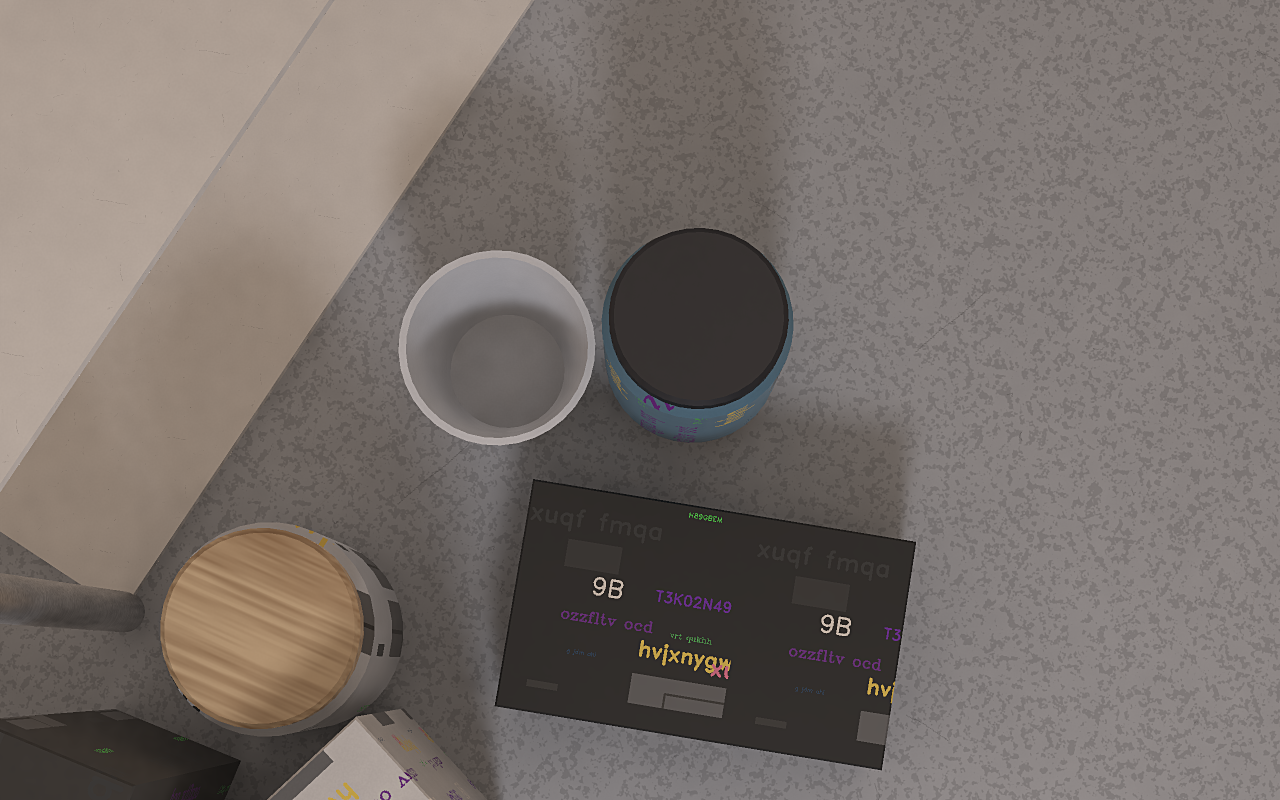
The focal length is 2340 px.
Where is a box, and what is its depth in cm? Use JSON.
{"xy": [706, 624], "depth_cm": 97.1}
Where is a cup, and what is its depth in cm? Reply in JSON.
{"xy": [496, 347], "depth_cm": 103.7}
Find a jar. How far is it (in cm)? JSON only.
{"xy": [280, 630], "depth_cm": 89.0}
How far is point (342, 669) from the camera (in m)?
0.89
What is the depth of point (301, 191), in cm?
104.3
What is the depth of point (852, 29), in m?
1.06
